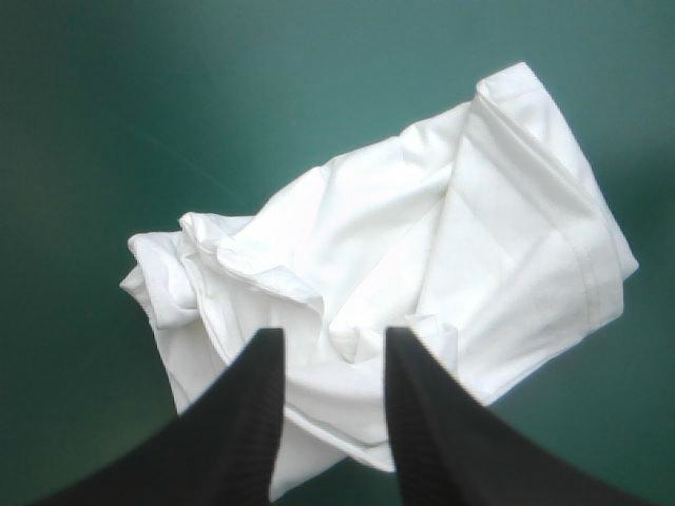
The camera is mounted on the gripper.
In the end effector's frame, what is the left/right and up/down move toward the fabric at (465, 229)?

88 mm to the right, 51 mm down.

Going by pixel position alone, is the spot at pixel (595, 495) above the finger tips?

No.

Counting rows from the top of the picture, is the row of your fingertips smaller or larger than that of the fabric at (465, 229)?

Larger.

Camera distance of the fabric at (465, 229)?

344 mm.

